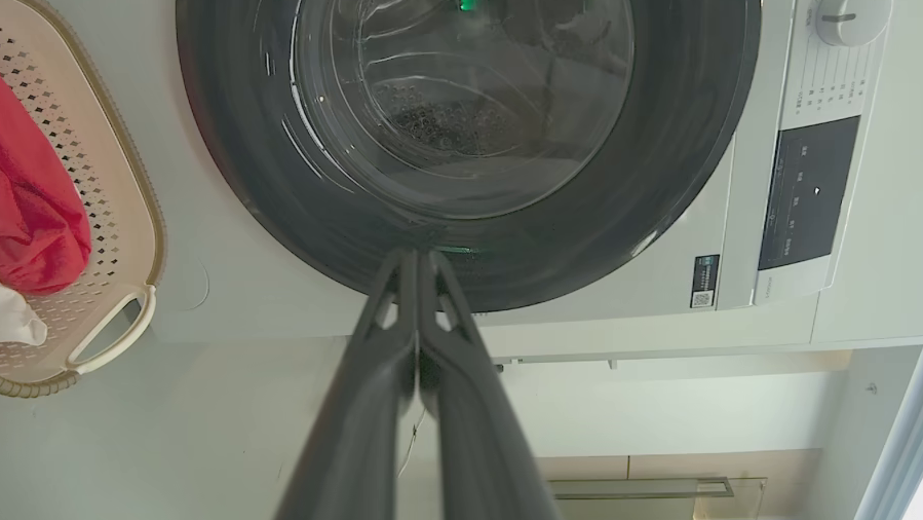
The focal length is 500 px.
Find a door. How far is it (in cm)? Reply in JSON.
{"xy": [470, 57], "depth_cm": 46.4}
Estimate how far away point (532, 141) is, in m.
0.469
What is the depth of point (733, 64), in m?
0.354
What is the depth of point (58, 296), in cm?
44.6
